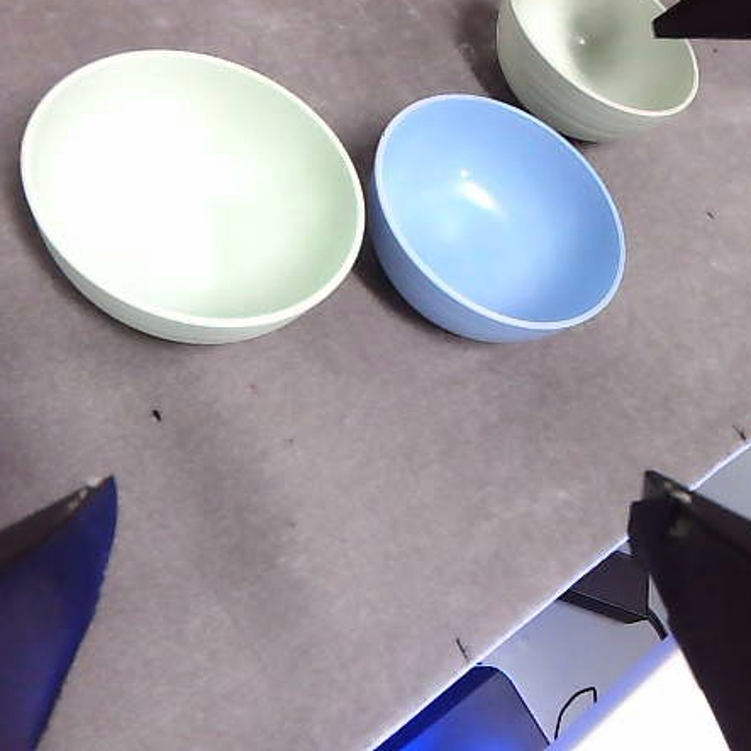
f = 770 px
Is the robot's tool lined up with the blue bowl @ 495,229, allowing 3 cm of error?
Answer:
No.
